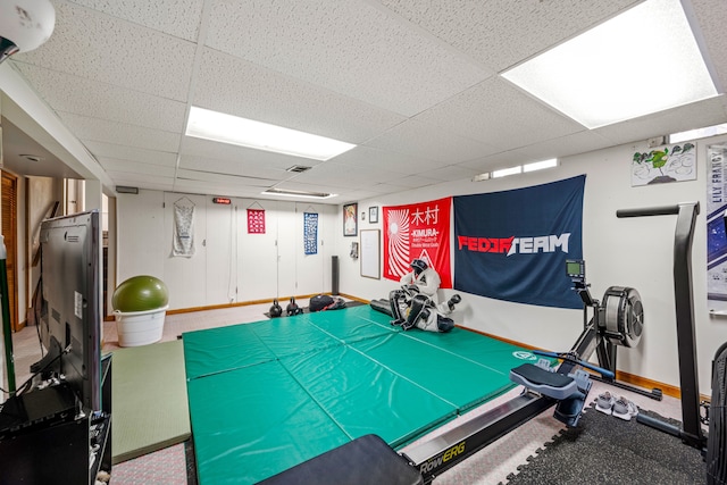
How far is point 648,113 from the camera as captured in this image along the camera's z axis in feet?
7.41

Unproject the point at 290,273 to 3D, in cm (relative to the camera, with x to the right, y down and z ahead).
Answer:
(-181, 76, 713)

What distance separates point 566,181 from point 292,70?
3286 mm

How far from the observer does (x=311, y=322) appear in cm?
476

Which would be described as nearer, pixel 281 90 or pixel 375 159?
pixel 281 90

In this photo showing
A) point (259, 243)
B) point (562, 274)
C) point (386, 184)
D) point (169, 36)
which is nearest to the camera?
point (169, 36)

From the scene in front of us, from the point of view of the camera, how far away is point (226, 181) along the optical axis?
473 centimetres

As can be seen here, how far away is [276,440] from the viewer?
2006 millimetres

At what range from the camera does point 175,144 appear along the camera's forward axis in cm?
291

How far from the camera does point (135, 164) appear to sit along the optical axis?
363cm

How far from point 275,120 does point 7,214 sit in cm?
465

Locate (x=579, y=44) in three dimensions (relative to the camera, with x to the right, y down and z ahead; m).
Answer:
(1.18, -1.07, 1.57)

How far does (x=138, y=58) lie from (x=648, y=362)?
4747 mm

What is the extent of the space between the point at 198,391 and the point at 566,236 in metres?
4.18

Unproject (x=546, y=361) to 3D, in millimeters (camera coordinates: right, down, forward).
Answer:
(1661, 1080, 2611)

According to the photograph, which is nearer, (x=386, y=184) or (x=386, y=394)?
(x=386, y=394)

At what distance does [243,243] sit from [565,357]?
20.0 feet

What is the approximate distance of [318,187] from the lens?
5465 mm

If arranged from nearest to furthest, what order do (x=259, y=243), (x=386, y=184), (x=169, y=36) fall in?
(x=169, y=36)
(x=386, y=184)
(x=259, y=243)

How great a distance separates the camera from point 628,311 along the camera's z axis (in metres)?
2.55

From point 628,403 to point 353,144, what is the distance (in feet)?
11.2

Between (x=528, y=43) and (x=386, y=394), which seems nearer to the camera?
(x=528, y=43)

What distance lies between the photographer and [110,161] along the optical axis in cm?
352
